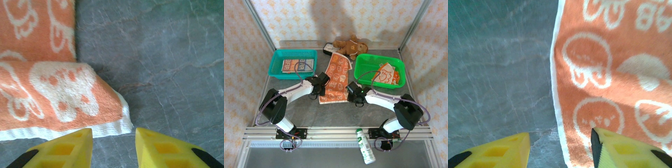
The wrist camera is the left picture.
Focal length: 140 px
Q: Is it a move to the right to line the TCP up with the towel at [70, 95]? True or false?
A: false
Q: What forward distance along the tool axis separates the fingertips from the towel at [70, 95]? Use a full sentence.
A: The approach-axis offset between the TCP and the towel at [70, 95] is 3.2 cm.
